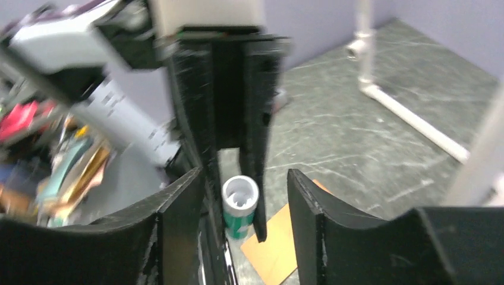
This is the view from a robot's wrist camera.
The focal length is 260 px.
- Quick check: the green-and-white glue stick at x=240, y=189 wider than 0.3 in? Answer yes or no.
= yes
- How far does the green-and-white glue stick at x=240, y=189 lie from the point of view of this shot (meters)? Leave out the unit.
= 0.146
